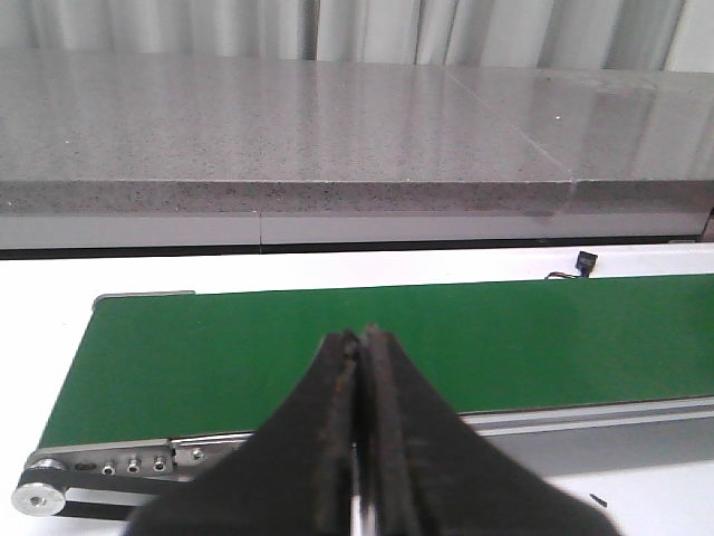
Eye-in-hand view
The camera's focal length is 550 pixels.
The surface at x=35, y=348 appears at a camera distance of 494 millimeters.
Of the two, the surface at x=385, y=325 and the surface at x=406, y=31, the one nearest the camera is the surface at x=385, y=325.
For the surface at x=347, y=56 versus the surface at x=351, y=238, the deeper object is the surface at x=347, y=56.
